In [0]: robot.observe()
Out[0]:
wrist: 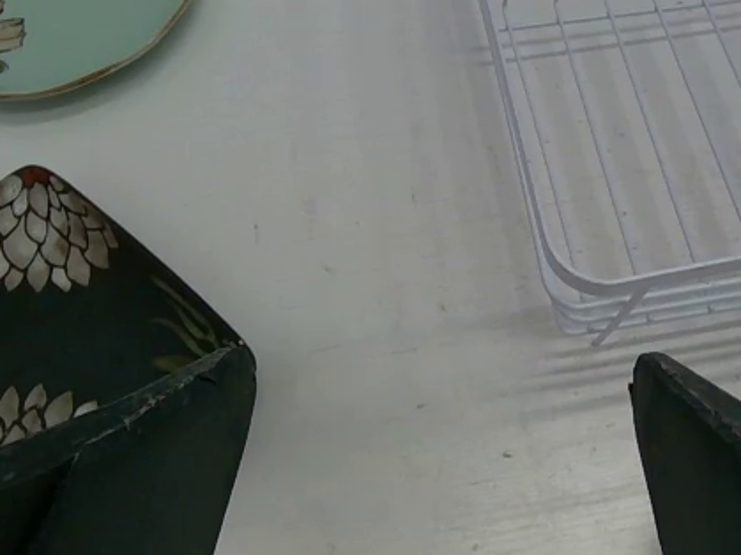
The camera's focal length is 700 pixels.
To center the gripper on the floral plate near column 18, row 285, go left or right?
left
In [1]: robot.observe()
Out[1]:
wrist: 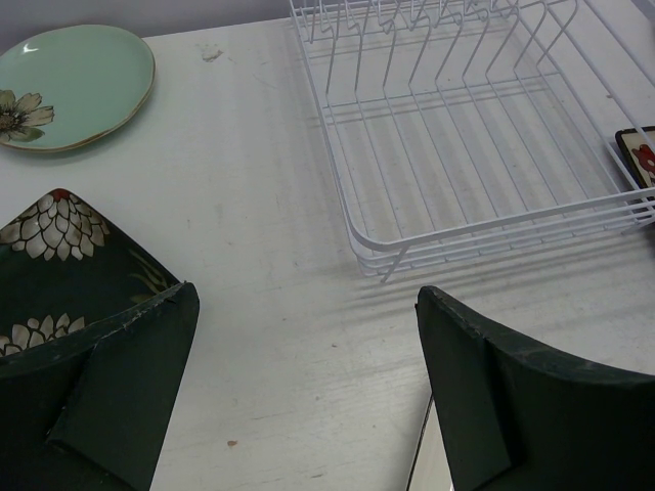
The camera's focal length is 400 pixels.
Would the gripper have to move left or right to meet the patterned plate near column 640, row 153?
right
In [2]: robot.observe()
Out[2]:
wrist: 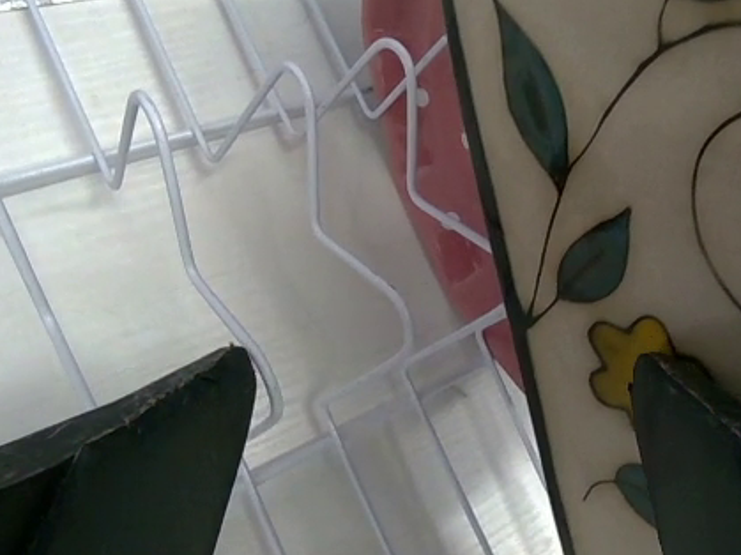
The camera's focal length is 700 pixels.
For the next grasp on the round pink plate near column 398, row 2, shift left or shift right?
left
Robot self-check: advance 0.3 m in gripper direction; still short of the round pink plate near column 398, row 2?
no
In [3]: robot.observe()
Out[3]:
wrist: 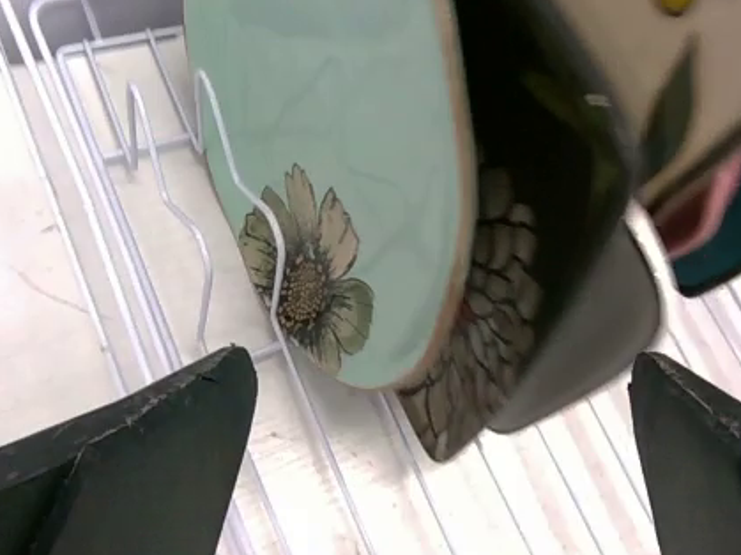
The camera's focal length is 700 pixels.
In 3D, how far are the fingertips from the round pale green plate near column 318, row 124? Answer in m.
0.111 m
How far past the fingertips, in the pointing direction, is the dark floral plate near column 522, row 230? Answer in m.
0.057 m
